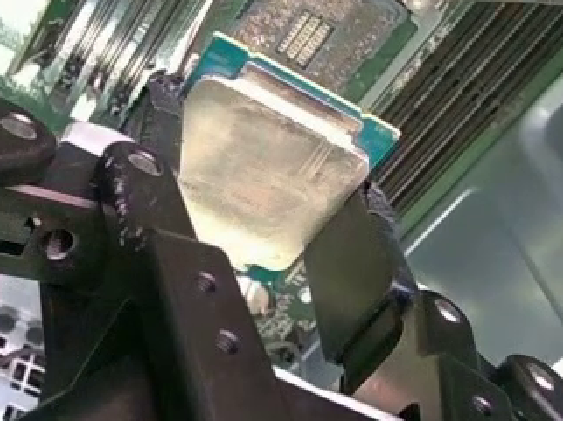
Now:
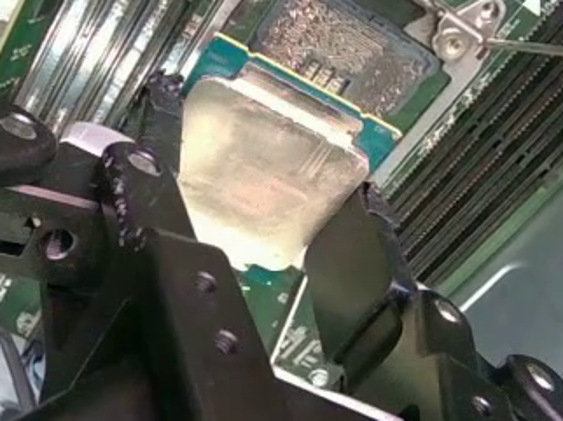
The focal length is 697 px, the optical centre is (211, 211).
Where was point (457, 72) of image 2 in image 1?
[422, 22]
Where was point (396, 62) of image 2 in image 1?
[372, 12]
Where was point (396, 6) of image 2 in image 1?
out of view
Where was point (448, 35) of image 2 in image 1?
out of view
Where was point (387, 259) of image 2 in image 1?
on the gripper
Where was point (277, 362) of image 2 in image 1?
hidden
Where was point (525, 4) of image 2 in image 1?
out of view
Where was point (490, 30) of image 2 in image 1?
out of view
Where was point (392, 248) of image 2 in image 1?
on the gripper
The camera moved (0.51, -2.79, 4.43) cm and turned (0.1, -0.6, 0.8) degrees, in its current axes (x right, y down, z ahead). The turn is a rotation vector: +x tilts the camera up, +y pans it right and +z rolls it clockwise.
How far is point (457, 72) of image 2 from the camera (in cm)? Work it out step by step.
In image 1: (422, 22)
Lens distortion: small
Corrected for the turn = (422, 22) rotated by (-0.1, 0.6, -0.8) degrees = (427, 20)
Shift in y = 20 - 72 = -52 px
Pixels from centre = 20 - 211 = -191 px
Depth = (focal length * move down - pixels from centre * move ahead) / shift = (697 * (-2.79) - (-191) * 4.43) / (-52) = (-1944.63 - (-846.13)) / (-52) = -1098.5 / (-52) = 21.1 cm
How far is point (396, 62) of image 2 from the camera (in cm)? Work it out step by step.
In image 1: (372, 12)
Lens distortion: small
Corrected for the turn = (372, 12) rotated by (-0.1, 0.6, -0.8) degrees = (377, 11)
Shift in y = 11 - 62 = -51 px
Pixels from centre = 11 - 211 = -200 px
Depth = (focal length * move down - pixels from centre * move ahead) / shift = (697 * (-2.79) - (-200) * 4.43) / (-51) = (-1944.63 - (-886)) / (-51) = -1058.63 / (-51) = 20.8 cm
